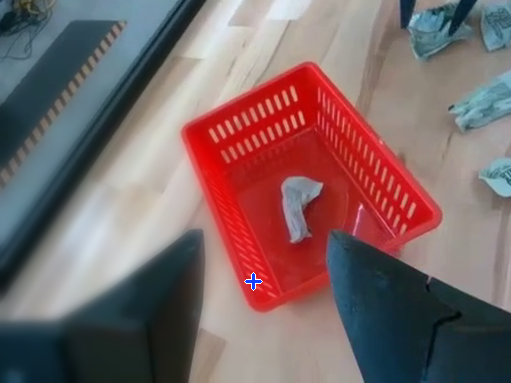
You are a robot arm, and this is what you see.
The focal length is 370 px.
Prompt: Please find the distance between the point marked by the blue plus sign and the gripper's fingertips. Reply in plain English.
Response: Around 0.112 m to the point marked by the blue plus sign.

